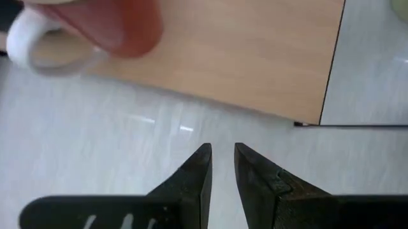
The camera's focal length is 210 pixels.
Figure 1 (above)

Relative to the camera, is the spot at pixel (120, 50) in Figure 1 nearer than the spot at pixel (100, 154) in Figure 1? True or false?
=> true
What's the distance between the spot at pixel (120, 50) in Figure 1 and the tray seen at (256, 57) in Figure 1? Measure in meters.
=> about 0.145 m
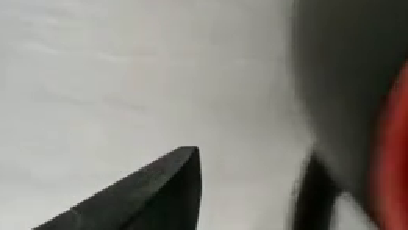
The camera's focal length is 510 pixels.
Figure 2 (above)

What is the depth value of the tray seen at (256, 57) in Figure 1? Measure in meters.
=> about 0.233 m
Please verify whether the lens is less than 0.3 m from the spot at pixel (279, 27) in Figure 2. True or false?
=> true
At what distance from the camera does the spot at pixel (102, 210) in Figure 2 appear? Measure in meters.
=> about 0.079 m
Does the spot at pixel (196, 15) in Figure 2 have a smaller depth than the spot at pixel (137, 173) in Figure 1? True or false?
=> true
